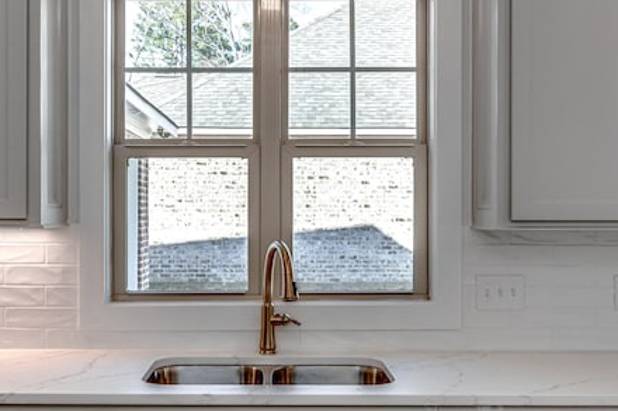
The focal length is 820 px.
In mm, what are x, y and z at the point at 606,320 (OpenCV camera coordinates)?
(990, 384, 2782)

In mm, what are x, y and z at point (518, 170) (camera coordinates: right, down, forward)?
(629, -105, 2488)

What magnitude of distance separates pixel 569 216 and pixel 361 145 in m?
0.72

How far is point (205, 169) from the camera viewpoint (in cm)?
280

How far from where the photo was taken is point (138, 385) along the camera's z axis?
219cm

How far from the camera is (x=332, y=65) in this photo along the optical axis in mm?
2811

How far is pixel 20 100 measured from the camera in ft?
7.74

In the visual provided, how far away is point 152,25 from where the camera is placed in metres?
2.79

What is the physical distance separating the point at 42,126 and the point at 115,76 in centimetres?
45

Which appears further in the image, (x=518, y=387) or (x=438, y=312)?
(x=438, y=312)

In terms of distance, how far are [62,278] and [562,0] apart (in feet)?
5.93

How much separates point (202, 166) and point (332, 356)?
777 mm

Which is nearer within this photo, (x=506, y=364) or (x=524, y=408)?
(x=524, y=408)

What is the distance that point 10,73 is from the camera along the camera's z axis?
2354mm

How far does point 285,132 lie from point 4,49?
37.2 inches

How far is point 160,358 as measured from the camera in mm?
2564

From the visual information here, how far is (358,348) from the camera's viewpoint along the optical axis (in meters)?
2.73

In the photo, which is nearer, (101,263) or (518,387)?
(518,387)

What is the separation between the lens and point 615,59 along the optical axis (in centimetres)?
247

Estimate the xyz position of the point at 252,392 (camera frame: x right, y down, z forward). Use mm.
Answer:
(-147, 482, 2116)

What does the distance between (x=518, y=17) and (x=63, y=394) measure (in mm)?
1681
